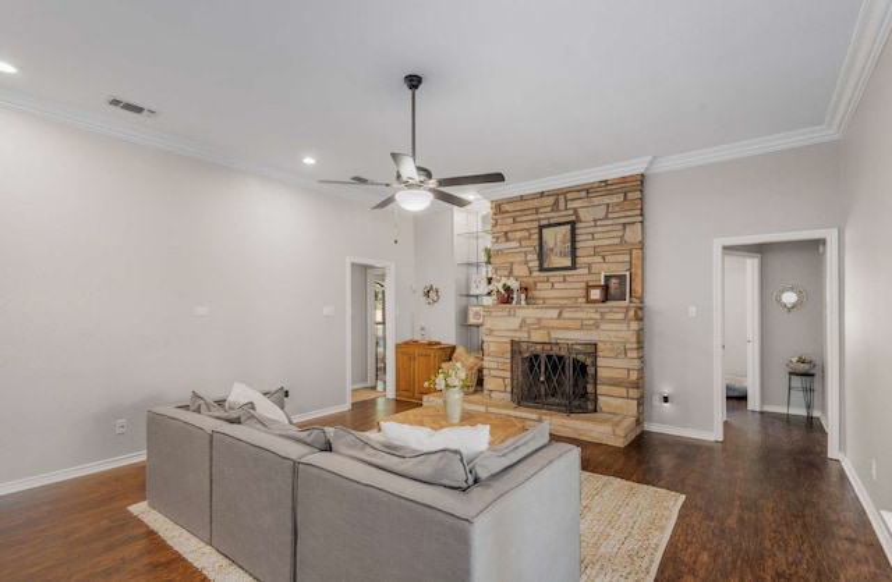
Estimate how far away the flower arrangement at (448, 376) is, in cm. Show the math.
Edges: (423, 384), (467, 379)
Real size ≈ 38.5 cm
Apparent size = √((467 - 423)² + (384 - 379)²) = 44 px
Focal length ≈ 450 px
Depth = focal length × real size / apparent size = 450 × 38.5 / 44 = 393.8 cm
